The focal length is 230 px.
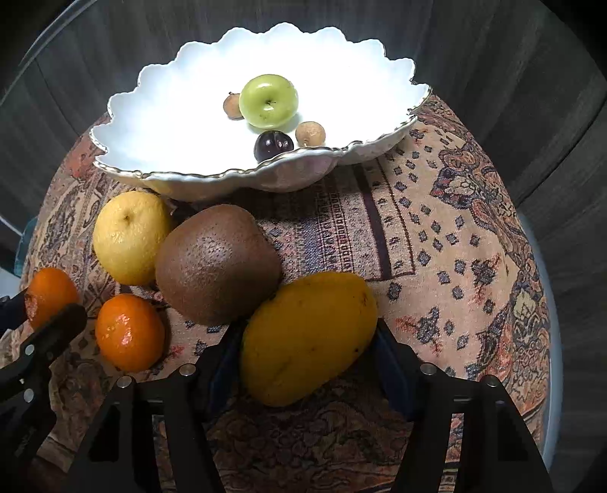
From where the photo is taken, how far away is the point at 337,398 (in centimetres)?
10.9

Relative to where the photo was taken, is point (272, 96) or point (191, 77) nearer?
point (272, 96)

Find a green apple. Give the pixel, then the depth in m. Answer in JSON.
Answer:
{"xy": [268, 100], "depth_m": 0.142}

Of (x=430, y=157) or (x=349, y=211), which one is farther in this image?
(x=430, y=157)

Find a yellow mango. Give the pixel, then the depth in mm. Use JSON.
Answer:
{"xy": [309, 337], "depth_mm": 89}

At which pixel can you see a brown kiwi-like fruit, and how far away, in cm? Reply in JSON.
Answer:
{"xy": [216, 263], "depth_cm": 9.3}

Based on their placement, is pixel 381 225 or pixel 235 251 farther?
pixel 381 225

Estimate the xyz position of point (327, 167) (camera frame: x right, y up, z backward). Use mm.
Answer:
(9, 44, -103)

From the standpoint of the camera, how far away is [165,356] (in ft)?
0.373

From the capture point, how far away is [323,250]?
0.142 meters

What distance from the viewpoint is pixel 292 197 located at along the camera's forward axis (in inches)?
6.16

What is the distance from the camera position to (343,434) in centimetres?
10.1

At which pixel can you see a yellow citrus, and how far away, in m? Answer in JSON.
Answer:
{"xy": [129, 235], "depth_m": 0.090}

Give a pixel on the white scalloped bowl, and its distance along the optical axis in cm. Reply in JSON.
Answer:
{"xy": [170, 113], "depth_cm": 17.8}

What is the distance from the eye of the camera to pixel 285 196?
157 millimetres

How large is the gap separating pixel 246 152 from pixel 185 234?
0.101m

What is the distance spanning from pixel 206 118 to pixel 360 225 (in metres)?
0.180

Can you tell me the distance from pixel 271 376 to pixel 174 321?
7.4 centimetres

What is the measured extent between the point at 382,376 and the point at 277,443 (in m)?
0.070

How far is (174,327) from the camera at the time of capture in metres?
0.121

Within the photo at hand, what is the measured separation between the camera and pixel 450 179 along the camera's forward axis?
16.1cm

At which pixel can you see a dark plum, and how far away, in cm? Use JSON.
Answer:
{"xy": [273, 145], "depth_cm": 13.7}

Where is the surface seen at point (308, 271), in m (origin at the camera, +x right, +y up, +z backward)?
(0.001, -0.006, -0.137)
